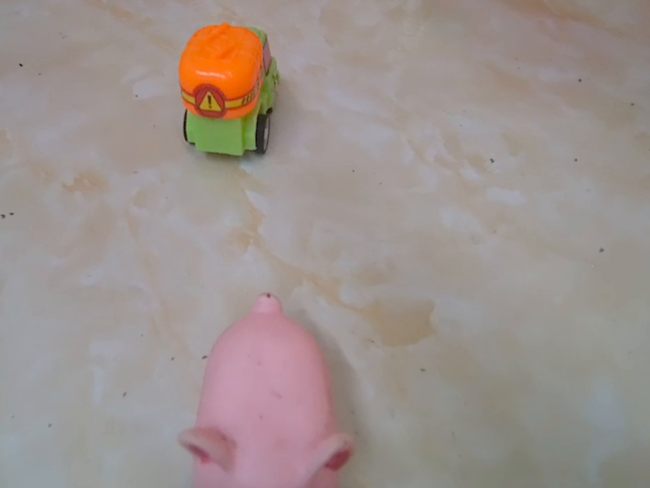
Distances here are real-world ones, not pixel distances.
From the spot at (x=489, y=369) to the spot at (x=106, y=466) it is four inches.
Depth comparison of the spot at (x=489, y=369) and the spot at (x=106, y=466): the farther is the spot at (x=489, y=369).
From where the picture was taken, the spot at (x=359, y=476) is about four inches away.
The spot at (x=394, y=25) lies at roughly nine inches from the camera.
Between the spot at (x=374, y=466) and the spot at (x=200, y=169), the one that lies farther from the camera is the spot at (x=200, y=169).
In this image, the depth of the spot at (x=321, y=5) is roughly nine inches.
